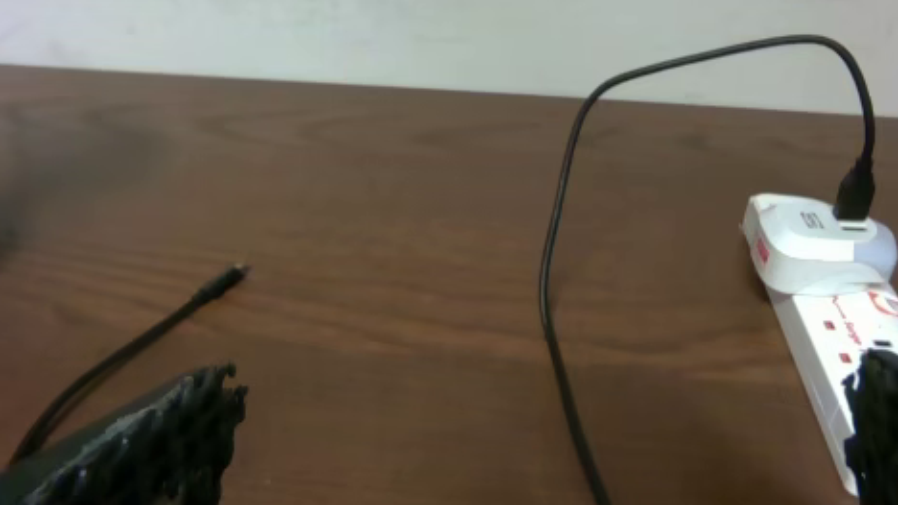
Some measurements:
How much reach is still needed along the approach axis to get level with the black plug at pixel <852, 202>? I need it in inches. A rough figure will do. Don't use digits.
Ten inches
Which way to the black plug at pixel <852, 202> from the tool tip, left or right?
Right
